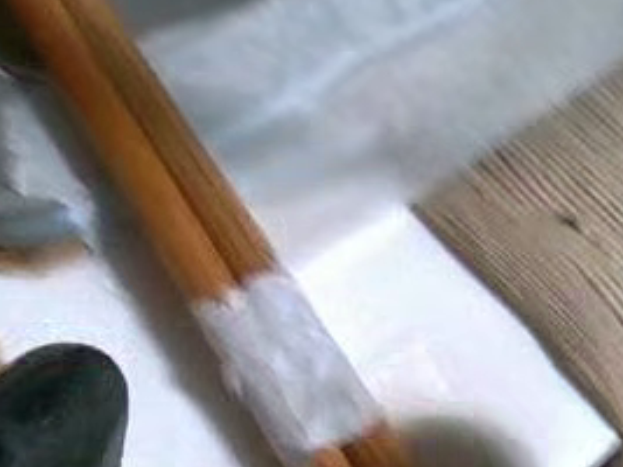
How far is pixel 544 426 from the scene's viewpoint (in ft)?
0.431

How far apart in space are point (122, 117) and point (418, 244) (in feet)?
0.154

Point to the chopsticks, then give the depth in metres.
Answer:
(257, 330), 0.126 metres

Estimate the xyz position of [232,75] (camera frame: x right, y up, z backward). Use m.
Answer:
(-0.012, 0.024, -0.151)

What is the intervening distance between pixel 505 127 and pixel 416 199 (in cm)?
2.2

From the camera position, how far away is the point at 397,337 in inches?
5.26

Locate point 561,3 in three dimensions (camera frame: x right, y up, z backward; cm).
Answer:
(4.5, 4.1, -17.2)

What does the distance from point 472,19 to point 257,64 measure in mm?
40

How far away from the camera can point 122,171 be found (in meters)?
0.134

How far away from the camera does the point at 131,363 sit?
122 millimetres

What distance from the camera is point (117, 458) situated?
0.102 metres

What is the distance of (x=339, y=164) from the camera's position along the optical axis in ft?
0.482

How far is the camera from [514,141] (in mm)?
155

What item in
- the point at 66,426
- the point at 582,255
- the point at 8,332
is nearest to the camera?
the point at 66,426

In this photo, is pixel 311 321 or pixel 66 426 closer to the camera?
pixel 66 426

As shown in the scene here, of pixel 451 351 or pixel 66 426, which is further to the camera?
pixel 451 351

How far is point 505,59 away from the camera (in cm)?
16.4
